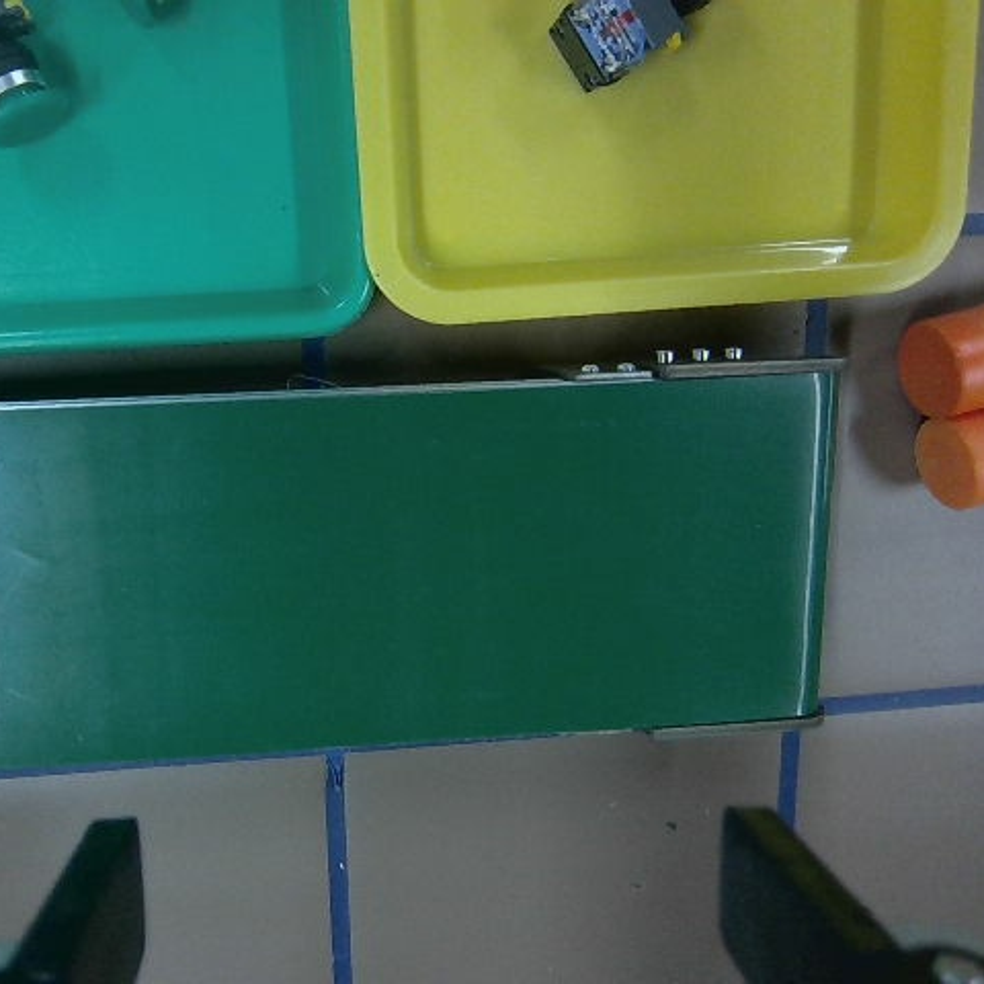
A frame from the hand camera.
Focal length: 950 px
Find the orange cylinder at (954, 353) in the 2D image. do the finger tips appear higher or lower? lower
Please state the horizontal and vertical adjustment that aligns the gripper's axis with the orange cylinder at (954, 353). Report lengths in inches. right: 10.0, then up: 3.5
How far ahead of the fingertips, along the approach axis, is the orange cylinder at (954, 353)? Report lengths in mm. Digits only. 274
